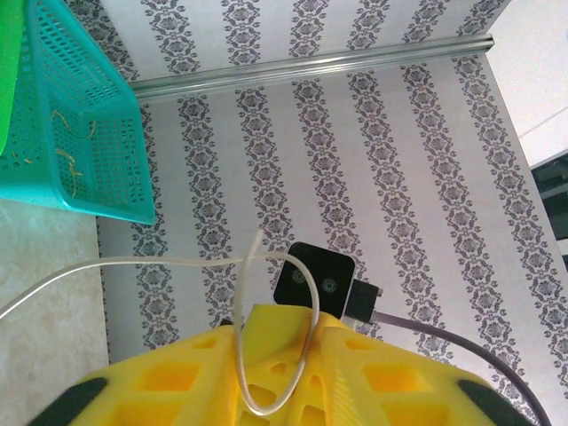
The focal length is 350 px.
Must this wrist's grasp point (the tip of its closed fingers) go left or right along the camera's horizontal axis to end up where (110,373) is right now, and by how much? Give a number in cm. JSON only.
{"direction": "left", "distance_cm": 3.3}

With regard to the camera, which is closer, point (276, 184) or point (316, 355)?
point (316, 355)

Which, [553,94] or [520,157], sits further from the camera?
[553,94]

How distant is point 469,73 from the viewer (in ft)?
2.757

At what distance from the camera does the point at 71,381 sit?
483 millimetres

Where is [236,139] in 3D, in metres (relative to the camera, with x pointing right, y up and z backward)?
(-0.093, 0.171, -0.786)

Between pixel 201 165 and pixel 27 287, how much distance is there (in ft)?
1.382

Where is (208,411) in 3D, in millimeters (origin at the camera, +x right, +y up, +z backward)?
(-12, -32, -57)

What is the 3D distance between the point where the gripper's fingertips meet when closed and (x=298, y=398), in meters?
0.027

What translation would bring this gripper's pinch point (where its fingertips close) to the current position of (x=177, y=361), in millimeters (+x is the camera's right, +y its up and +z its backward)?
(-22, 4, 22)

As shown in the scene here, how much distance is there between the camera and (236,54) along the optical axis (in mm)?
752

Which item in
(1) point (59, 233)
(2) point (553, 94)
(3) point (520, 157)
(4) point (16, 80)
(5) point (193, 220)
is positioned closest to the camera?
(4) point (16, 80)

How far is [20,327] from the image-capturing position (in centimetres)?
40.2

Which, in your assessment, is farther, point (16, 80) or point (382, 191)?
point (382, 191)

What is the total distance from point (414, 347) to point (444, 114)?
1.733ft

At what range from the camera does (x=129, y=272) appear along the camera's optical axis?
713mm

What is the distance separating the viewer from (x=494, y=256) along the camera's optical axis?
2.441 feet

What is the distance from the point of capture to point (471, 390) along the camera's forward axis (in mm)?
61

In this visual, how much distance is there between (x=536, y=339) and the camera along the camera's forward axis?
710 millimetres

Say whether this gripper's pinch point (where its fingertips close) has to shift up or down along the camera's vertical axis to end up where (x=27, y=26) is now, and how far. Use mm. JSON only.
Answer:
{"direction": "up", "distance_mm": 220}

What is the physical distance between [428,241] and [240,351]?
73.9 centimetres

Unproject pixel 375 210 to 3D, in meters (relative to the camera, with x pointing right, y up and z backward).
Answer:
(0.213, 0.011, -0.761)

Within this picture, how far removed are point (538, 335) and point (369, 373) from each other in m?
0.851

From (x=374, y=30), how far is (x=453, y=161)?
34.1cm

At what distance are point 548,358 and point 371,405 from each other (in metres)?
0.877

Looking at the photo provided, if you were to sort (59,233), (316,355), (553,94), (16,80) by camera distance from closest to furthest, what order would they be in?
(316,355) < (16,80) < (59,233) < (553,94)

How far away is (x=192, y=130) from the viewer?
786 mm
